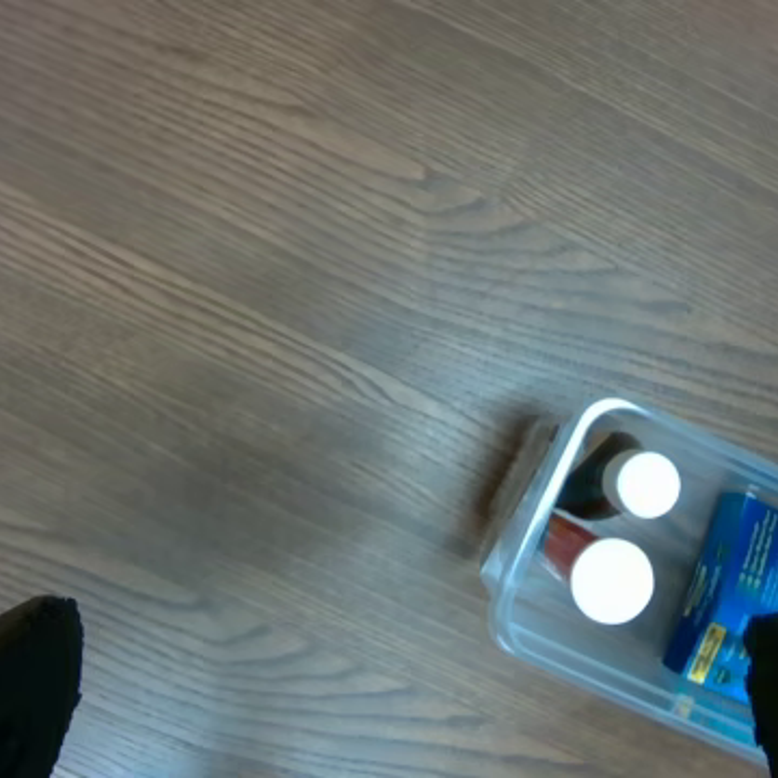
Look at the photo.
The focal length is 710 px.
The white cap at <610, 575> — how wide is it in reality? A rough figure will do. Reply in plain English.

I'd put it at 3 centimeters.

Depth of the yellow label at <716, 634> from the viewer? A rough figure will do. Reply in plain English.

The yellow label at <716, 634> sits about 39 centimeters away.

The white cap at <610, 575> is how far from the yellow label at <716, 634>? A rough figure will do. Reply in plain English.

About 15 centimeters.

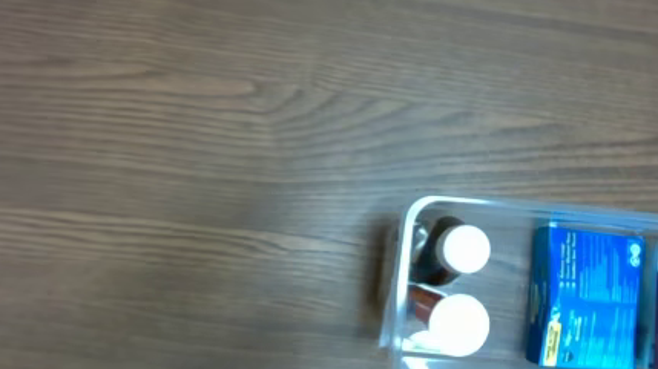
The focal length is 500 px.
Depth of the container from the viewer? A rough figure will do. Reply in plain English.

The container sits about 42 centimeters away.

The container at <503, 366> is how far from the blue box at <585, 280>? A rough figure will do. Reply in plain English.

About 10 centimeters.

